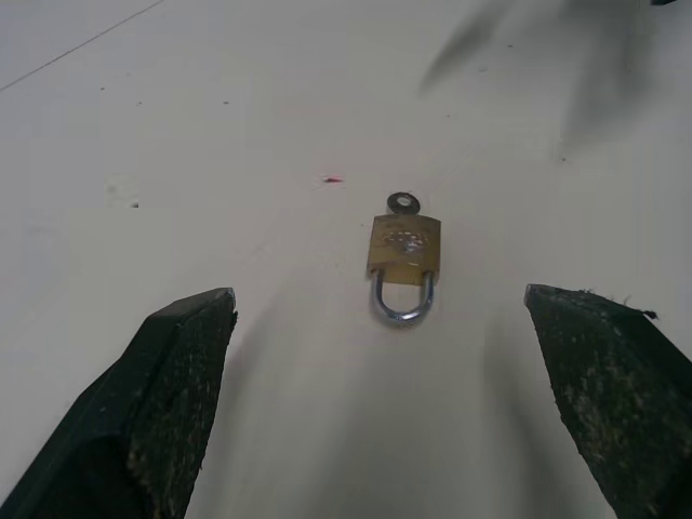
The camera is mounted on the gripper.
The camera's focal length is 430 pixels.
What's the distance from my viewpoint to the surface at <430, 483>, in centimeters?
11.1 cm
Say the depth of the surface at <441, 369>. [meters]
0.129 m
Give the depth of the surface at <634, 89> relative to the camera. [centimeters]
20.4 cm
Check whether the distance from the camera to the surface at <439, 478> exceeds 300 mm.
no
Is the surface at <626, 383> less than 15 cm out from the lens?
yes
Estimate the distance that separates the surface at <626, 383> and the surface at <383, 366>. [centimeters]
7.3 cm
